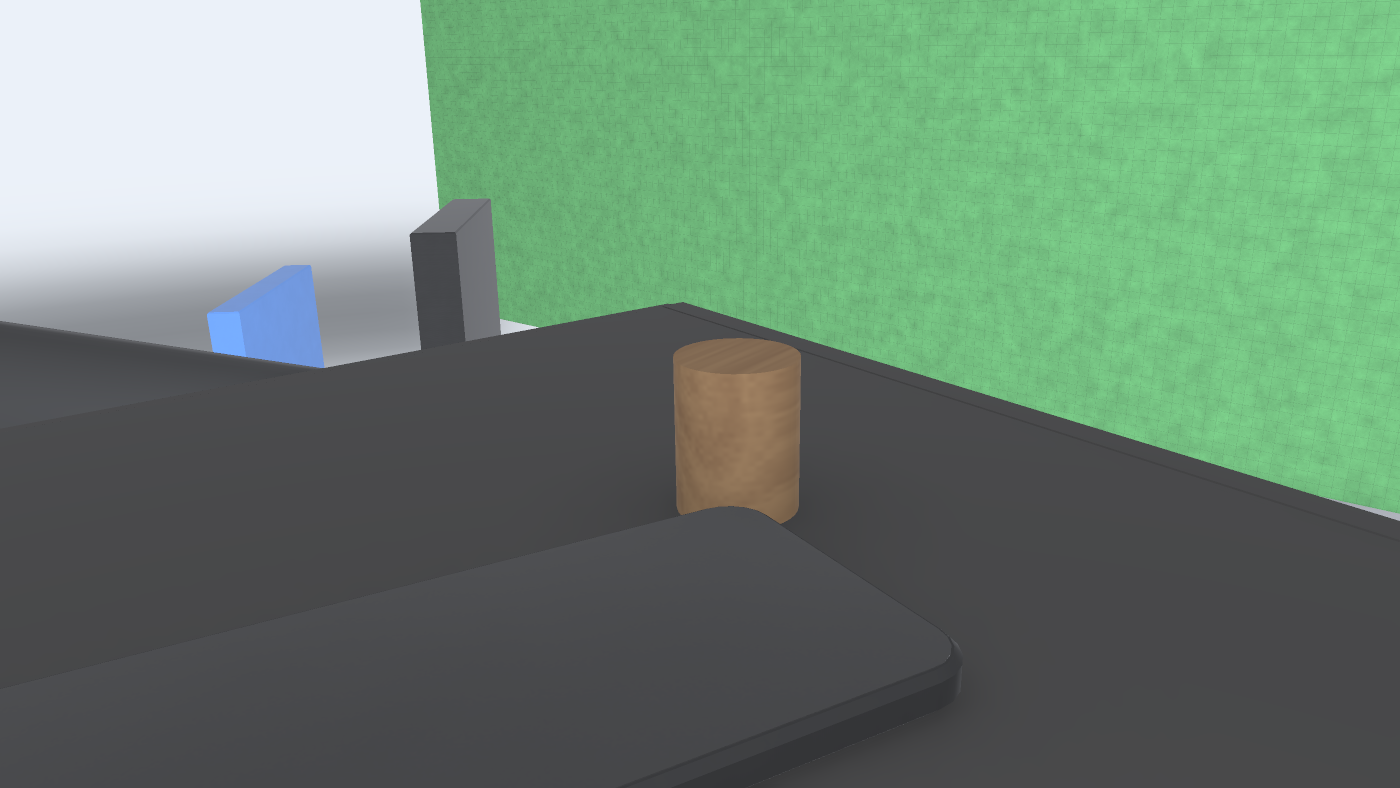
Quick one: depth of the spot at (1323,628), in cm? Around 19.8 cm.
Quick one: the cylinder near (737,426) or the spot at (314,409), which is farther out from the camera? The spot at (314,409).
Please tell me the depth of the spot at (1001,388) as seen from the camera. Use cm. Around 414.6 cm.
Guess how far the spot at (790,428) is from the lens. Use cm. Around 23.9 cm.
